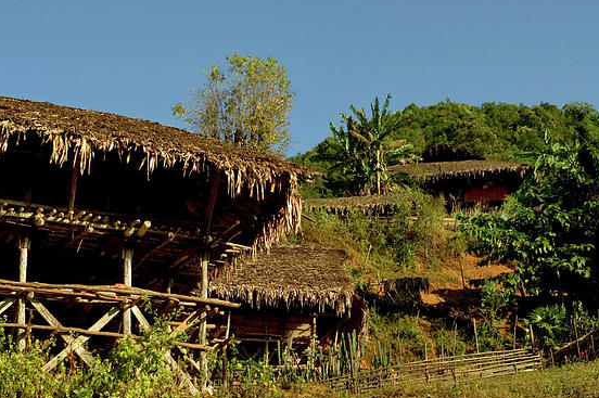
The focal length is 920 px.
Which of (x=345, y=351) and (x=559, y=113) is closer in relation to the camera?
(x=345, y=351)

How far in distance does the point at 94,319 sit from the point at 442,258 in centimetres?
1615

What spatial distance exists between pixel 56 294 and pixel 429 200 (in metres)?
20.9

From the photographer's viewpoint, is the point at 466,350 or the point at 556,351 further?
the point at 466,350

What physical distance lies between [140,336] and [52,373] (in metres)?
1.20

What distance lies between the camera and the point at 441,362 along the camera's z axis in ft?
50.4

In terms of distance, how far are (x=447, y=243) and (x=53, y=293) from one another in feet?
64.5

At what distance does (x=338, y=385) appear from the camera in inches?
558

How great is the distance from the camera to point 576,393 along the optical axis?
1321 centimetres

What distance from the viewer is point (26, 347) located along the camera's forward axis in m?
10.1

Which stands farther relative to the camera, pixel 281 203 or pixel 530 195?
pixel 530 195

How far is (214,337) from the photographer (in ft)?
44.9

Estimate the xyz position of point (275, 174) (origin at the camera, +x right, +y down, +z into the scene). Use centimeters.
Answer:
(-32, -32, 1194)

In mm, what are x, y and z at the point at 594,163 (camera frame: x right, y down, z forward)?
(6936, -842, 21798)

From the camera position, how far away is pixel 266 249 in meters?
13.1

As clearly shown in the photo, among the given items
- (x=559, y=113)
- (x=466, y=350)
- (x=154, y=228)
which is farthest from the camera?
(x=559, y=113)

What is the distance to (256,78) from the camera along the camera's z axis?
31.0m

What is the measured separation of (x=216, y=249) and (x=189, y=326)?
1.45 metres

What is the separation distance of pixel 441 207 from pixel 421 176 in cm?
240

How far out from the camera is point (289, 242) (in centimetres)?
2326

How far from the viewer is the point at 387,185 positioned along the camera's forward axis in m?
33.3

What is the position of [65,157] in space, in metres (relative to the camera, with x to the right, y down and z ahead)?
(-2.73, -0.48, 10.66)

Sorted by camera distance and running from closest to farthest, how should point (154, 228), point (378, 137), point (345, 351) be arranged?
1. point (154, 228)
2. point (345, 351)
3. point (378, 137)
